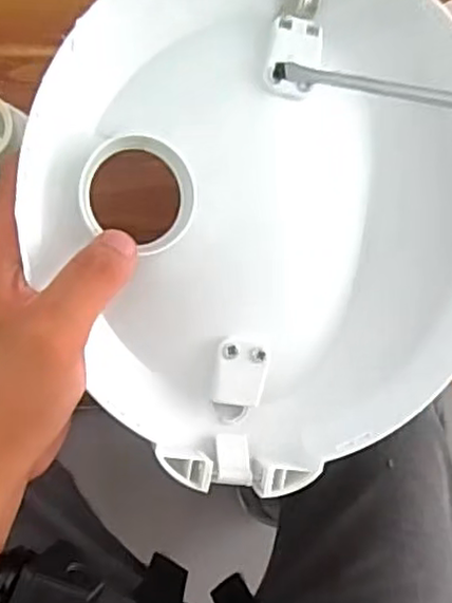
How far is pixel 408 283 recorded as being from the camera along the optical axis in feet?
1.10

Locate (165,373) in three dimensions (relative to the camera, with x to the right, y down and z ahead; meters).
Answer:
(-0.027, 0.033, 0.301)

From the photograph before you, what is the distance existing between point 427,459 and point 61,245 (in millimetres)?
353

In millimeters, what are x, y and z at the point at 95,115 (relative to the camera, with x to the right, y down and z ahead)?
(-54, -74, 289)

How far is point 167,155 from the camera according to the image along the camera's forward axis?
0.29 metres

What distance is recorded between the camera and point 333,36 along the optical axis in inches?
12.53

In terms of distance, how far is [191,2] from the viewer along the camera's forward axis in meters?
0.29

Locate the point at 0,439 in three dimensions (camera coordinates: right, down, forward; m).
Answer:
(-0.084, 0.052, 0.245)

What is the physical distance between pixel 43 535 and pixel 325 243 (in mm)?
333

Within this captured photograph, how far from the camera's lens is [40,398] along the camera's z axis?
24.8 centimetres

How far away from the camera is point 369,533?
0.49 meters

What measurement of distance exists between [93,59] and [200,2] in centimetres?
5.1

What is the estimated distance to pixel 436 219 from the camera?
0.34 m

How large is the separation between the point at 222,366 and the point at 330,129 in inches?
4.52

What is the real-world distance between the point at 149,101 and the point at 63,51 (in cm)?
4.4

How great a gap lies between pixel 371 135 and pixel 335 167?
2.3 cm

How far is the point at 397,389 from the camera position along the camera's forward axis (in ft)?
1.06

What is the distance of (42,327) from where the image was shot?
241 mm
